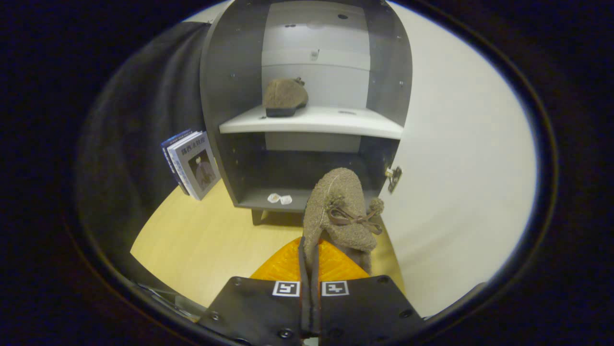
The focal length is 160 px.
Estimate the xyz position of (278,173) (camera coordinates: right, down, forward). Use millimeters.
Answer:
(-94, -20, 443)

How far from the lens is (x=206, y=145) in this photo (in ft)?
1.573

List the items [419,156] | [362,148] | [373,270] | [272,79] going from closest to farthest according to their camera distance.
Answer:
[419,156] → [373,270] → [272,79] → [362,148]

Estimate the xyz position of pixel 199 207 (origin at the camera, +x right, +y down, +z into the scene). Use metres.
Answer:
(-0.413, 0.119, 0.467)

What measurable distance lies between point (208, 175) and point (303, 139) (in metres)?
0.410

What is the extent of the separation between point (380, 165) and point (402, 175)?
0.131 meters

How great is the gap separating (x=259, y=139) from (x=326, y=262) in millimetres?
463

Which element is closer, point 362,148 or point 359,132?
point 359,132

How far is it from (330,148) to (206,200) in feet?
1.723

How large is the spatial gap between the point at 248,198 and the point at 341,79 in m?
0.478

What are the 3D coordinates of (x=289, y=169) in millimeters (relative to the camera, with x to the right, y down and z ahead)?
(-67, -32, 461)

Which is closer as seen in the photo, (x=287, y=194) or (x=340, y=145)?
(x=287, y=194)

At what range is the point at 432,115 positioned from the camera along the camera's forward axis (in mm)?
153

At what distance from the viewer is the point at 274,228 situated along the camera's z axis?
42.1 cm

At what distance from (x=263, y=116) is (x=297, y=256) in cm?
26.9

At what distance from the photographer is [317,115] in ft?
0.926

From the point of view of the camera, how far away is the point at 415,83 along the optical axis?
166 millimetres

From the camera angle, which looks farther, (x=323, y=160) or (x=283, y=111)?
(x=323, y=160)

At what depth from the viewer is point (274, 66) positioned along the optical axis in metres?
0.355

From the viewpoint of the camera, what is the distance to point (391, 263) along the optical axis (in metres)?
0.318

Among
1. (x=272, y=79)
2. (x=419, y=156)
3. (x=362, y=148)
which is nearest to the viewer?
(x=419, y=156)

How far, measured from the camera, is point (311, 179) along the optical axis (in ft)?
1.411

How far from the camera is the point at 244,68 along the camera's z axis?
0.828 feet
